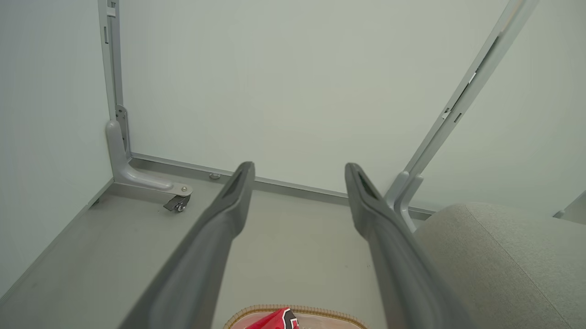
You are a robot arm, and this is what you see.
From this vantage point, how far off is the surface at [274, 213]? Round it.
0.76m
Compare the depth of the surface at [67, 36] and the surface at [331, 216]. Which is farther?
the surface at [331, 216]
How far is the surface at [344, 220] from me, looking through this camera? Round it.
0.83m
